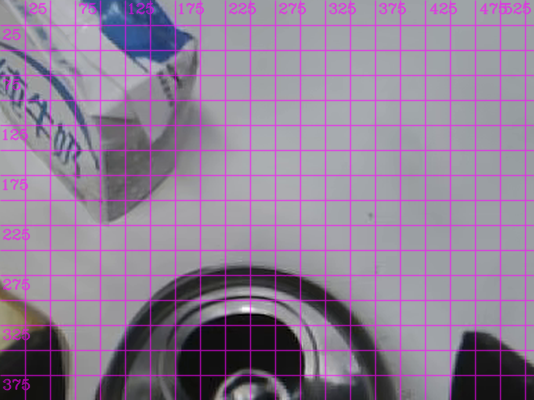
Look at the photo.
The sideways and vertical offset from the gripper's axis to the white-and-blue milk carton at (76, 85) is 5 centimeters to the left and 4 centimeters up.
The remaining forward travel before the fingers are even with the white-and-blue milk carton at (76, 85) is 8 centimeters.
